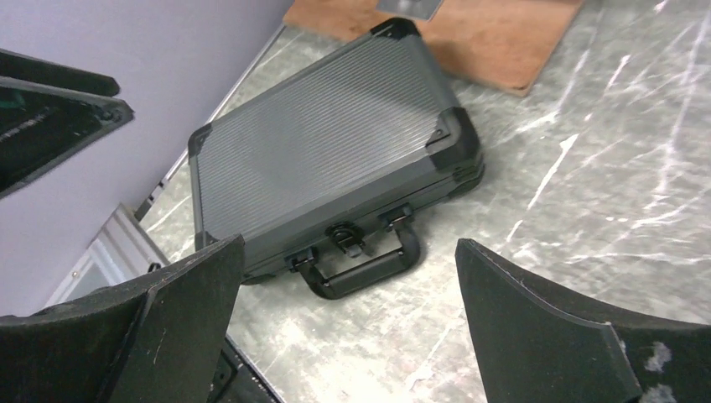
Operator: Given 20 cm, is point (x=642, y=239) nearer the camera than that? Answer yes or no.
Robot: no
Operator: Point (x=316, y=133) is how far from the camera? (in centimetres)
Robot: I'd say 40.4 cm.
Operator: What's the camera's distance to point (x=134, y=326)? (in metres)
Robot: Roughly 0.079 m from the viewpoint.
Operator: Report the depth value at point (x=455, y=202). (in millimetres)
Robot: Roughly 420 mm.
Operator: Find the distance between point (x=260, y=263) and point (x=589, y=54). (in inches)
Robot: I'd say 17.8 in.
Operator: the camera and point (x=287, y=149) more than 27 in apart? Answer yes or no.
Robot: no
